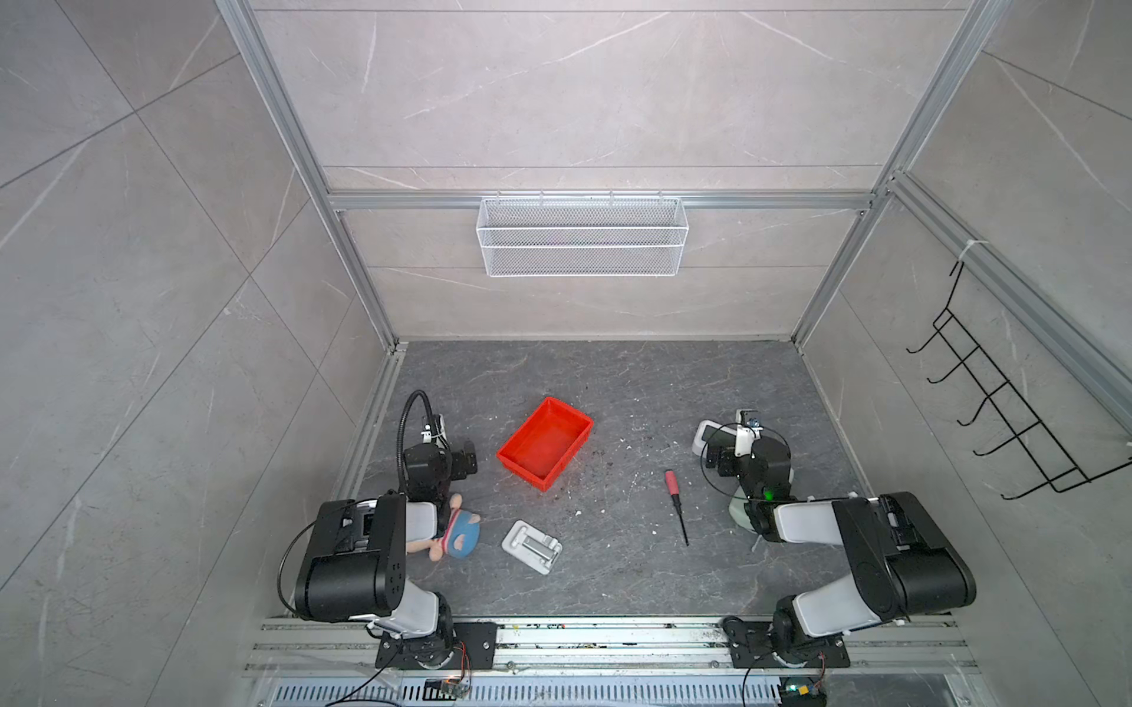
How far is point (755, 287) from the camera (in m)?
1.14
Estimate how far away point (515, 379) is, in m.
1.15
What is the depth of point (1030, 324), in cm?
61.9
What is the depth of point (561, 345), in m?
1.23
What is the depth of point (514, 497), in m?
0.93
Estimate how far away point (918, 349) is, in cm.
83.2
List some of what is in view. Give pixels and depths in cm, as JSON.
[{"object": "white wire mesh basket", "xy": [515, 235], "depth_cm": 92.1}, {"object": "black wire hook rack", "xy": [1028, 428], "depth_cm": 63.6}]
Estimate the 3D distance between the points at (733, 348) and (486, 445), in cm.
73.2
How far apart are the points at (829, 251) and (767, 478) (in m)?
0.66
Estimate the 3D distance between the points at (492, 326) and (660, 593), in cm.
82.0
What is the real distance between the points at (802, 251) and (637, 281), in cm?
40.7
